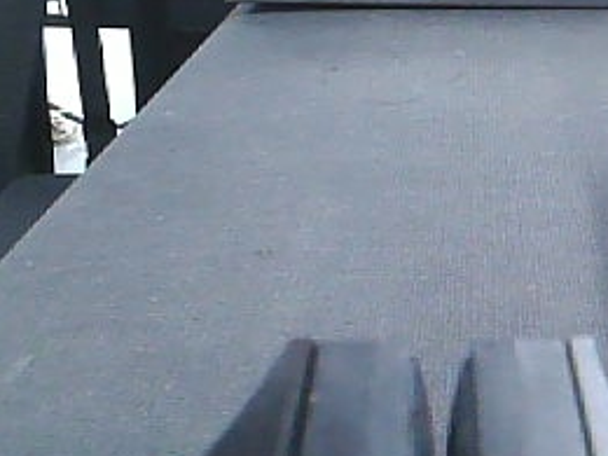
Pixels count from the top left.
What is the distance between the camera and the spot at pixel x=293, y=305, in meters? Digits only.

0.503

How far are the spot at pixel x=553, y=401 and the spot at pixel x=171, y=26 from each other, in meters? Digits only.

1.282

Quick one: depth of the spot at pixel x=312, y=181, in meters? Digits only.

0.629

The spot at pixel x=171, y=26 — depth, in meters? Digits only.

1.339

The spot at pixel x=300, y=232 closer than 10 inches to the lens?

no

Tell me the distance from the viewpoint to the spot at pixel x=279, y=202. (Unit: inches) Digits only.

23.9

